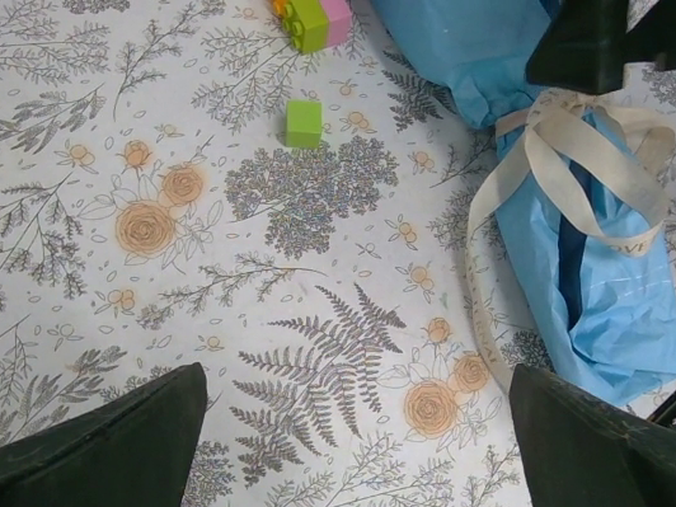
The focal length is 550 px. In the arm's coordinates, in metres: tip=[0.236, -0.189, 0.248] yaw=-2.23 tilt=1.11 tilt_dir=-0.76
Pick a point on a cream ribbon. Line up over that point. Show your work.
Cream ribbon: pixel (558, 134)
Spot straight below the gripper: (295, 413)
Error right in the image ≈ 0.166 m
Error up in the image ≈ 0.184 m
Image right, in the arm's axes = (cos(yaw), sin(yaw)) = (cos(-2.23), sin(-2.23)) = (-0.612, -0.790)
Image up, in the arm's axes = (-sin(yaw), cos(yaw)) = (0.790, -0.612)
Move = error right × image right + error up × image up = 0.166 × (-0.612, -0.790) + 0.184 × (0.790, -0.612) = (0.044, -0.244) m
Goal = tip + move = (0.236, -0.189) + (0.044, -0.244) = (0.280, -0.433) m
Length of the move = √(0.044² + (-0.244)²) = 0.248 m
Lined up already (within 0.02 m)? 0.248 ≥ 0.02, so no
